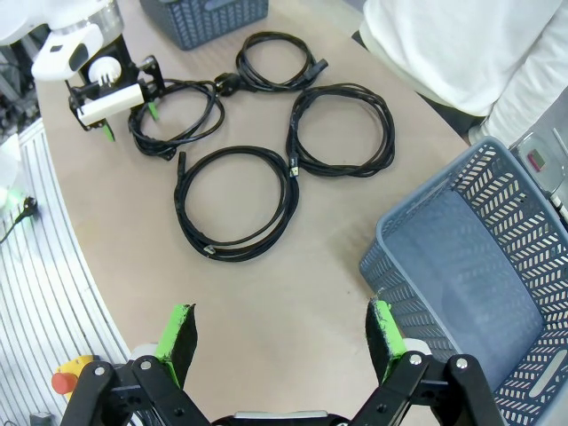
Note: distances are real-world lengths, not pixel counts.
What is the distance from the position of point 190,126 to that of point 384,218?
0.338 metres

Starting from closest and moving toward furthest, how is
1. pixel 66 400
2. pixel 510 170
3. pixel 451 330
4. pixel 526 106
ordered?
pixel 510 170, pixel 451 330, pixel 526 106, pixel 66 400

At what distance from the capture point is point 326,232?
0.417 metres

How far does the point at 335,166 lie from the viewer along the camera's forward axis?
43.5 centimetres

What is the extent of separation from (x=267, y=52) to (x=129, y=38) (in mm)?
320

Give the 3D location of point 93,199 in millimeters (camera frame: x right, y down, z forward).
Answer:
(-292, -33, 431)

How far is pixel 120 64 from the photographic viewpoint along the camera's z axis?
31.4 centimetres

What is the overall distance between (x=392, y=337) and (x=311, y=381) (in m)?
0.290

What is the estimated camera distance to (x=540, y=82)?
1.150ft

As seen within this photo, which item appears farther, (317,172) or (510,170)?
(317,172)

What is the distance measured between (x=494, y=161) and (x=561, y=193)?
1103mm

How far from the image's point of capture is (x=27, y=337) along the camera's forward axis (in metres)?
0.480

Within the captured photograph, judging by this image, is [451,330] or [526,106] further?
[526,106]

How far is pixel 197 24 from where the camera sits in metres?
0.489

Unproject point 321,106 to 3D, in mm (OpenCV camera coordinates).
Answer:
(60, -184, 489)

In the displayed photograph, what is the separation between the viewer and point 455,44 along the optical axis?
1.368 feet

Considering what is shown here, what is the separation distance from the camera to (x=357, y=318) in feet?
1.245

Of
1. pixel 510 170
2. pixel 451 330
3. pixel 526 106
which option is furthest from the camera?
pixel 526 106

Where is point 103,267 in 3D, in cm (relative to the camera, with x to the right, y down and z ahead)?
(-25.3, 6.5, 39.6)

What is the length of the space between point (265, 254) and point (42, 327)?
505 millimetres

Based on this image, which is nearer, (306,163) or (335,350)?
(335,350)

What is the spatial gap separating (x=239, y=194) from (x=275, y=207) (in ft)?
0.175

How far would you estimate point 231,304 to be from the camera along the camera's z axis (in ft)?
1.260
